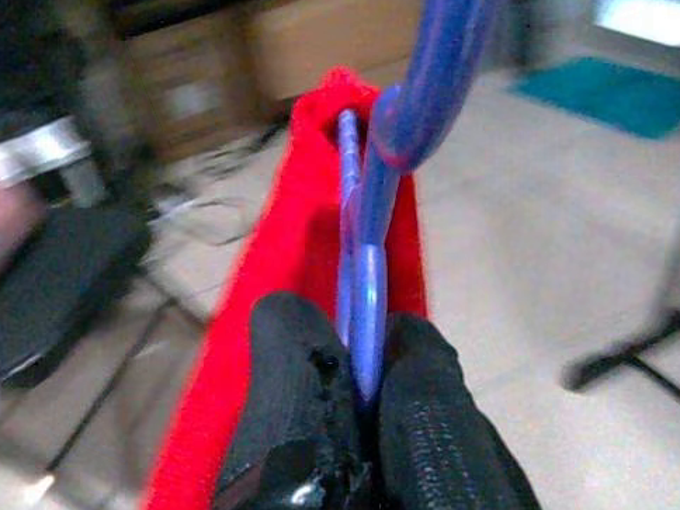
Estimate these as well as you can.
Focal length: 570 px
From this vantage point, how far off is the spot at pixel (326,405)? A rough figure will do. -> 0.07 metres.
am i right that the spot at pixel (188,467) is further from camera than the spot at pixel (97,277)
Yes or no? -> No.
Find how much deeper the spot at pixel (129,249) is than the spot at pixel (314,451) in this image. A rough figure will do. -> 0.80 metres.
Could you estimate how far the spot at pixel (443,432) is from the camera? A rough figure will do. -> 0.06 metres.
Guess how far the spot at pixel (380,280) is from the lens. A rough figure will do. -> 0.08 metres.
Report the point-to-point distance between the spot at pixel (188,467) and the spot at pixel (380,280). A rough figure will do. -> 0.05 metres.
